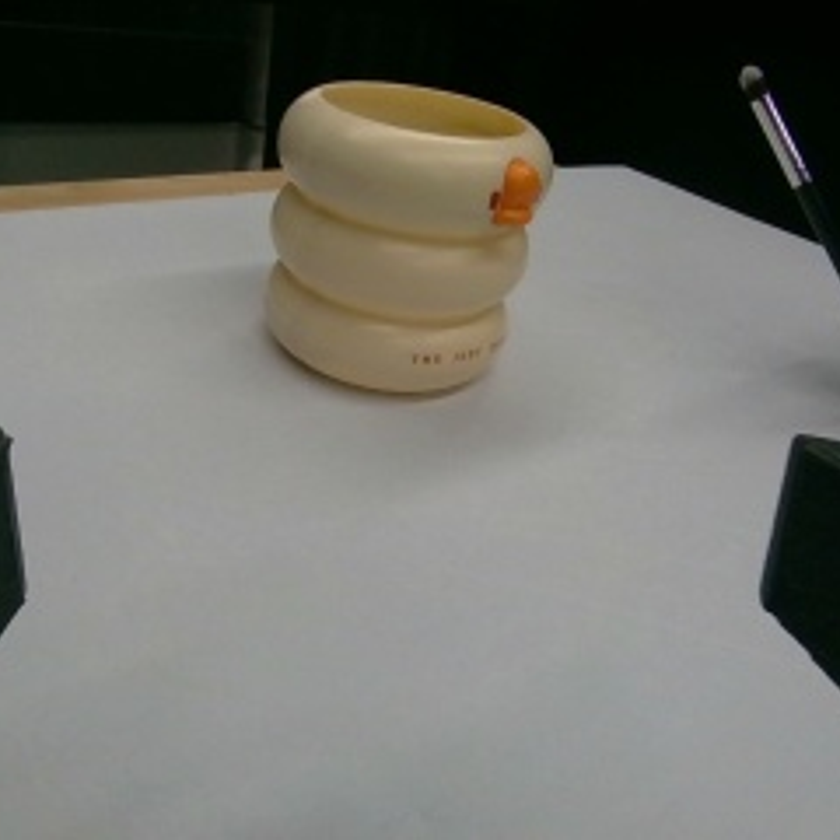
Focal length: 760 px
(1) Compared to 0.06 m, is the holder wider? Answer yes or no.
Solution: yes
(2) I'd like the distance from the camera to the stick.
Solution: about 0.315 m
